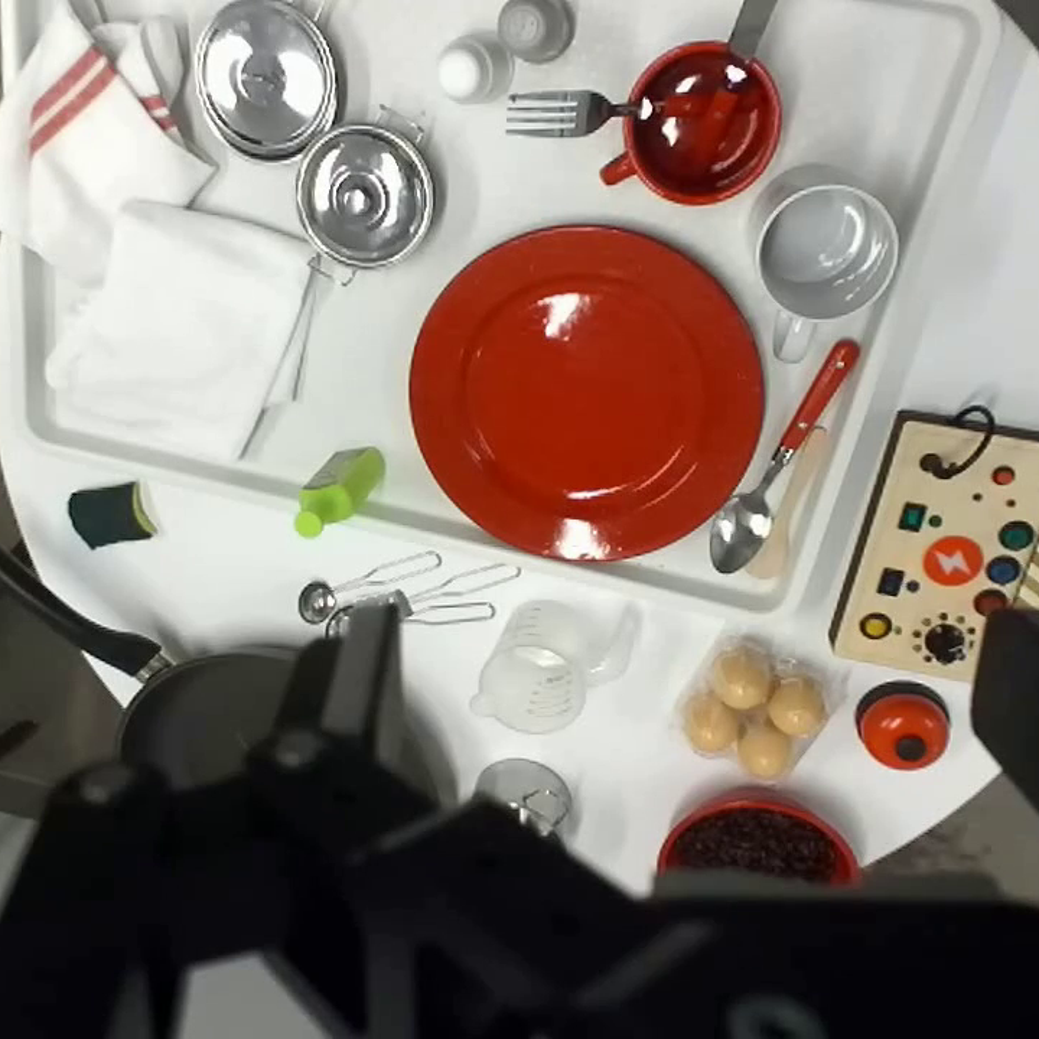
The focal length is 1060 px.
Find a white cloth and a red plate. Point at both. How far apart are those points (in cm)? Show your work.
White cloth: pixel (195, 332), depth: about 79.3 cm
Red plate: pixel (585, 390), depth: about 77.6 cm
Gap in the image plane: about 29.4 cm
Depth gap = 79.3 - 77.6 = 1.7 cm
Straight-line distance = sqrt(gap in the image plane^2 + depth gap^2) = sqrt(29.4^2 + 1.7^2) = 29.4 cm
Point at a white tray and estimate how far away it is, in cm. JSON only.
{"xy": [873, 116], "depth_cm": 66.0}
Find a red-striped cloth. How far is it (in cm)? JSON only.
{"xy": [58, 189], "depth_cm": 75.1}
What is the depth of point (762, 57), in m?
0.659
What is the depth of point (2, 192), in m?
0.767
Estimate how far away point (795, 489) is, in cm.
77.8
